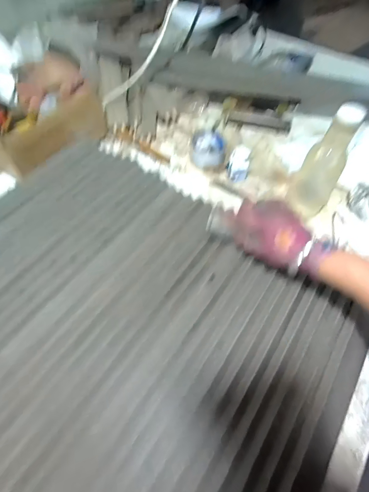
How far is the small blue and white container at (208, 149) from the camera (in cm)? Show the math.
Edge pixels: (208, 129), (208, 170)
Real span ≈ 9.5 cm
Span in pixels = 170 - 129 = 41 px
Focal length ≈ 280 px
Distance = focal length · real span / span in pixels = 280 · 9.5 / 41 = 64.9 cm
